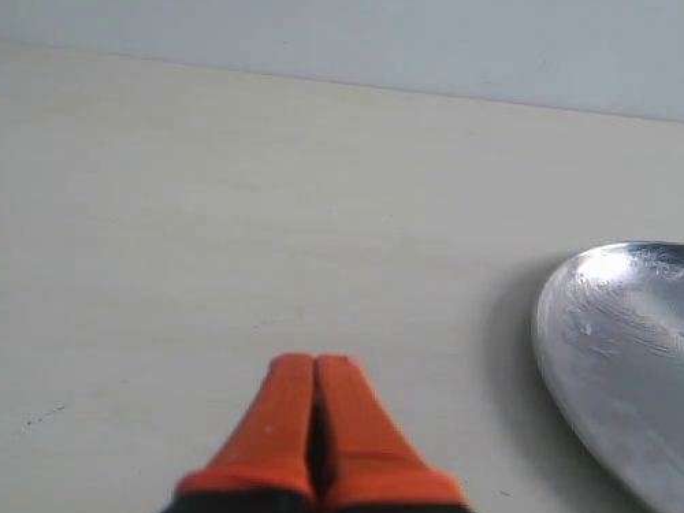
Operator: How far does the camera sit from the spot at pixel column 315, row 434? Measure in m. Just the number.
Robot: 0.099
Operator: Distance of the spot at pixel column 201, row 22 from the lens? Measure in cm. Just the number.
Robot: 61.0
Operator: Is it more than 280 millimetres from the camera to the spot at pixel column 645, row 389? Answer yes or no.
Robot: Yes.
